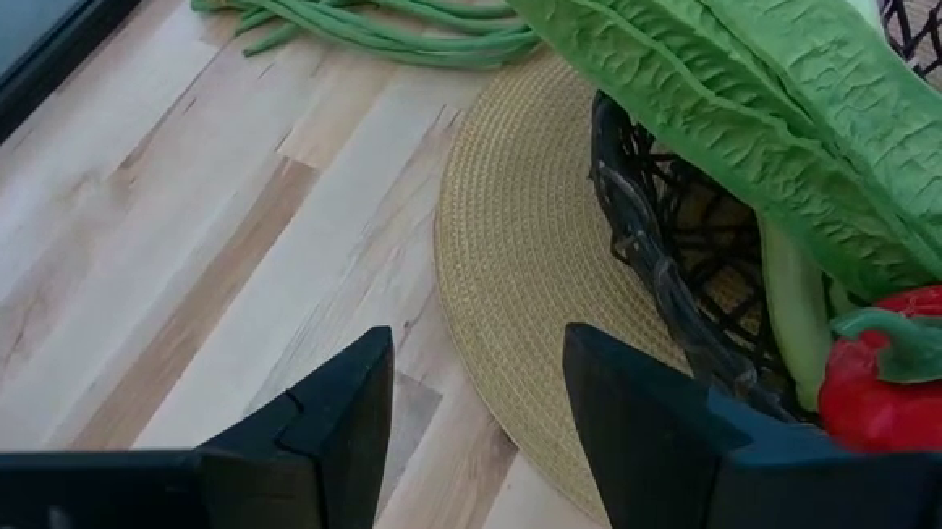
Operator: Which way should I push the leafy stalk at (716, 73) to get it closer to the beans at (366, 31): right or left, from the camera's view?
Robot: left
Operator: From the camera's view, which way should the beans at (366, 31) not be slid if it is meant to get closer to the leafy stalk at (716, 73) sideways: left or right?
Robot: left
Operator: If depth keying removed only the more distant of the beans at (366, 31) and the leafy stalk at (716, 73), would the leafy stalk at (716, 73) stay in the picture?
Robot: yes
Operator: Were the two exactly the same model, which would appear tinier in this gripper's view, the leafy stalk at (716, 73) or the beans at (366, 31)?
Robot: the beans
